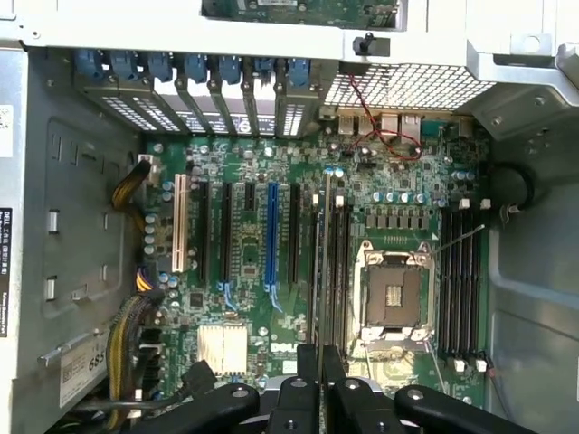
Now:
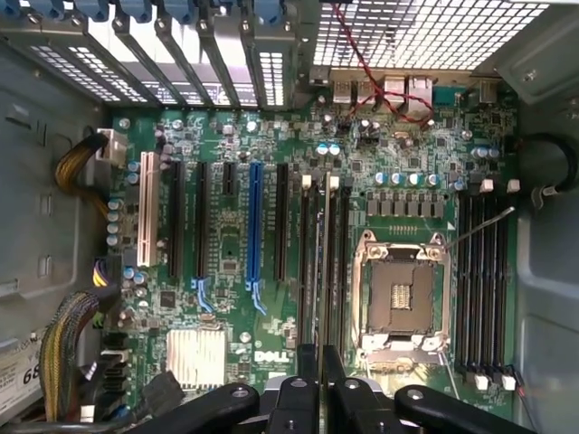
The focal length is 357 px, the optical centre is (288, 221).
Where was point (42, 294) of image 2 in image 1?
[101, 296]
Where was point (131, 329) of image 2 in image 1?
[165, 326]
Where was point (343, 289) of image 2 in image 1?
[346, 290]
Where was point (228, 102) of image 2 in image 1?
[248, 131]
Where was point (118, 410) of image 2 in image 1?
[155, 394]
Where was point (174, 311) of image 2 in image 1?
[201, 310]
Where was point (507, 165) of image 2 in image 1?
[481, 186]
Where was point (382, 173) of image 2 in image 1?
[378, 192]
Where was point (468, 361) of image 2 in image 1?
[448, 348]
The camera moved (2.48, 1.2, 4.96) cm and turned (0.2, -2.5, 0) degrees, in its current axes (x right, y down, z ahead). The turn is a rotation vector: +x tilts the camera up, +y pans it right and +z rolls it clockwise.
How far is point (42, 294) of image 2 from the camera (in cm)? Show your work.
Match in image 1: (101, 296)
Lens distortion: small
Corrected for the turn = (101, 296) rotated by (-0.2, 2.5, 0) degrees = (120, 296)
Shift in x = 120 - 42 = 78 px
Pixels from centre = 120 - 288 = -168 px
Depth = (focal length * move right - pixels from centre * move ahead) / shift = (357 * 2.48 - (-168) * 4.96) / 78 = (885.36 - (-833.28)) / 78 = 1718.64 / 78 = 22.0 cm
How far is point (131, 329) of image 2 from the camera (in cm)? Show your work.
Match in image 1: (165, 326)
Lens distortion: small
Corrected for the turn = (165, 326) rotated by (-0.2, 2.5, 0) degrees = (182, 326)
Shift in x = 182 - 131 = 51 px
Pixels from centre = 182 - 288 = -106 px
Depth = (focal length * move right - pixels from centre * move ahead) / shift = (357 * 2.48 - (-106) * 4.96) / 51 = (885.36 - (-525.76)) / 51 = 1411.12 / 51 = 27.7 cm
